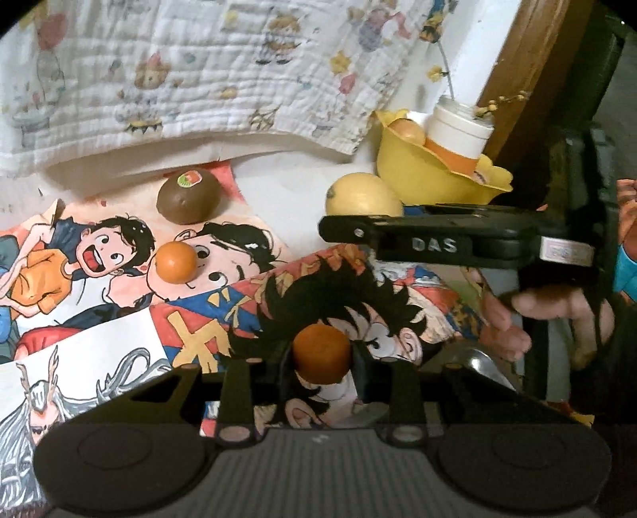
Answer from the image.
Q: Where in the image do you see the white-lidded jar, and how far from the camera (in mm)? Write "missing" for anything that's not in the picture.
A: x=458, y=136, 304 millimetres
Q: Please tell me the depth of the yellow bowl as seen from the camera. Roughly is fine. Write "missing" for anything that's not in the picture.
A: 324 millimetres
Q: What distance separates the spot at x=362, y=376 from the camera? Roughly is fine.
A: 109 millimetres
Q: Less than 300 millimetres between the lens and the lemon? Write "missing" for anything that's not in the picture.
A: yes
